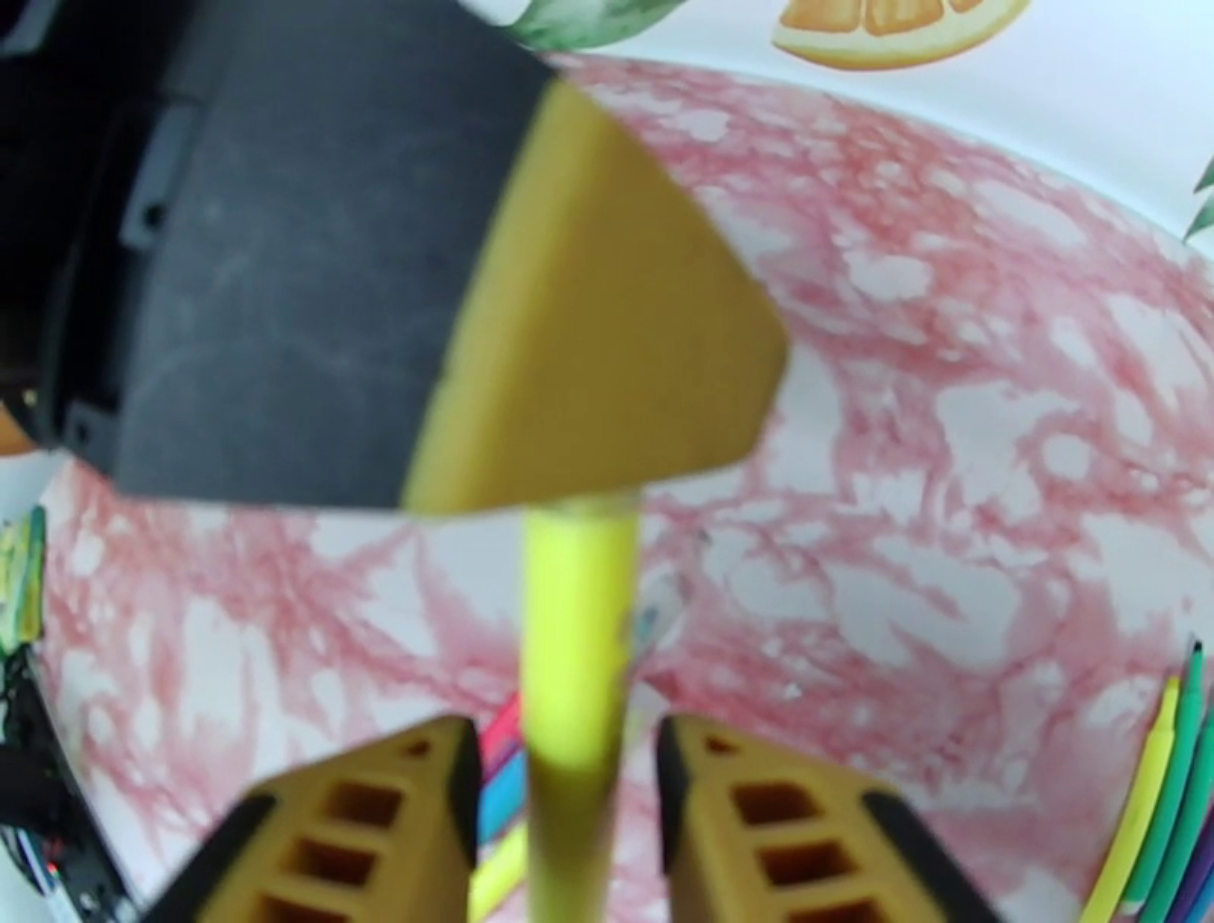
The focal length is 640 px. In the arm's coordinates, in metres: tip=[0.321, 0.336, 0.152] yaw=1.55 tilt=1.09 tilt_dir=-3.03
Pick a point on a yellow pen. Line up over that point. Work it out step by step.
Yellow pen: at (577, 638)
Going straight down, the gripper lands at: (588, 753)
Offset right in the image ~ 0.005 m
Offset up in the image ~ 0.013 m
Image right, in the arm's axes = (cos(yaw), sin(yaw)) = (cos(1.55), sin(1.55)) = (0.021, 1.000)
Image up, in the arm's axes = (-sin(yaw), cos(yaw)) = (-1.000, 0.021)
Move = offset right * image right + offset up * image up = 0.005 * (0.021, 1.000) + 0.013 * (-1.000, 0.021) = (-0.013, 0.005) m
New position = tip + move = (0.321, 0.336) + (-0.013, 0.005) = (0.308, 0.341) m
Length of the move = sqrt((-0.013)**2 + 0.005**2) = 0.014 m
Lined up before moving (within 0.02 m)? 0.014 < 0.02, so yes
